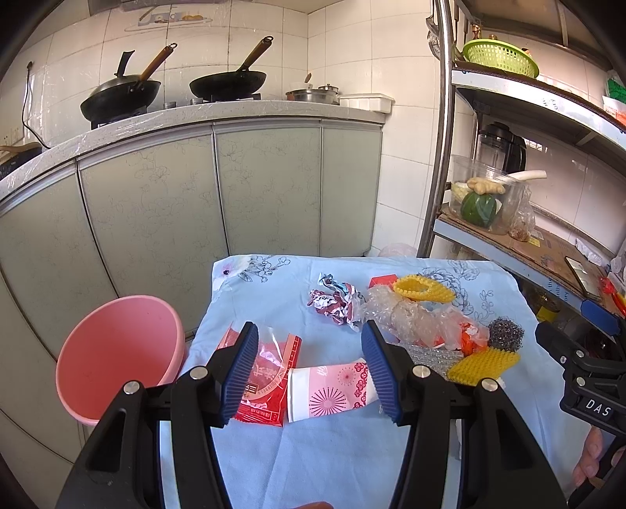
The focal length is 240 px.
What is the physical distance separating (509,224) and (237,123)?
31.36 inches

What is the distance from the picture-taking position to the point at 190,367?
0.223 m

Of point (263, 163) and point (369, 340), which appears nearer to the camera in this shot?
point (369, 340)

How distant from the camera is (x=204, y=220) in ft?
2.158

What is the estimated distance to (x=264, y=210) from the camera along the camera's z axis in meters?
0.780

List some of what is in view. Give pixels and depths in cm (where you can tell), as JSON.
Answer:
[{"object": "pink bin", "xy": [114, 360]}, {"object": "red wrapper", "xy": [265, 376], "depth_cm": 20.2}, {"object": "light blue floral cloth", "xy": [313, 450], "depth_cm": 16.4}, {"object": "crumpled foil wrapper", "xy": [337, 302], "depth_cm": 27.4}, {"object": "flattened pink paper cup", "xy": [332, 391], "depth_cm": 19.2}]

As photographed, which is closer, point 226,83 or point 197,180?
point 197,180

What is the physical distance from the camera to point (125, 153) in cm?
41.9

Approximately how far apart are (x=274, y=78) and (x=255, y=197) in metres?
0.892

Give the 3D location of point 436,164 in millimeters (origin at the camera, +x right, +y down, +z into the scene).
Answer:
(304, -249, 500)

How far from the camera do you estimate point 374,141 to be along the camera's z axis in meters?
0.969

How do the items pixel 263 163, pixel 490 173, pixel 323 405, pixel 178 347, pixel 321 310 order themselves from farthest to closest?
pixel 263 163 → pixel 490 173 → pixel 321 310 → pixel 178 347 → pixel 323 405

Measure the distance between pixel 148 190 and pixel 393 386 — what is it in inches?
26.61

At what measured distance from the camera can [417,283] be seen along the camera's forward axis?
9.67 inches

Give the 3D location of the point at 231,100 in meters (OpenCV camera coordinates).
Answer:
(-0.311, -0.637, 0.736)

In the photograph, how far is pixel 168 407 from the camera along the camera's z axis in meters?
0.062

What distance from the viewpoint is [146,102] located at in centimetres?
54.0

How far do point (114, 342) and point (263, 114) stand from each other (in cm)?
68.6
